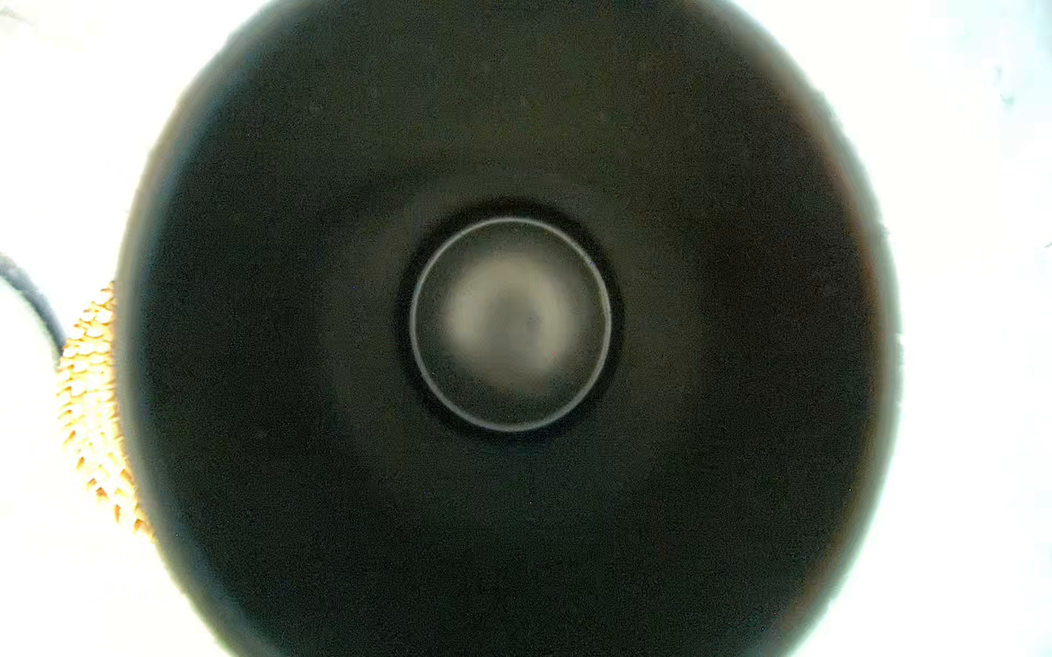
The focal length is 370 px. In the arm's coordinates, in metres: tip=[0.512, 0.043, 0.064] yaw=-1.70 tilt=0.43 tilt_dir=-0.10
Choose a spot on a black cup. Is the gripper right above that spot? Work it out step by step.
Black cup: pixel (513, 324)
Spot straight below the gripper: (509, 528)
Error right in the picture ≈ 0.001 m
Error up in the picture ≈ 0.048 m
Picture right, in the arm's axes = (cos(yaw), sin(yaw)) = (cos(-1.70), sin(-1.70)) = (-0.129, -0.992)
Picture up, in the arm's axes = (-sin(yaw), cos(yaw)) = (0.992, -0.129)
Move = error right × picture right + error up × picture up = 0.001 × (-0.129, -0.992) + 0.048 × (0.992, -0.129) = (0.047, -0.007) m
Goal = tip + move = (0.512, 0.043) + (0.047, -0.007) = (0.559, 0.036) m
Distance to move = √(0.047² + (-0.007)²) = 0.048 m
Lined up (within 0.02 m)? 0.048 ≥ 0.02, so no
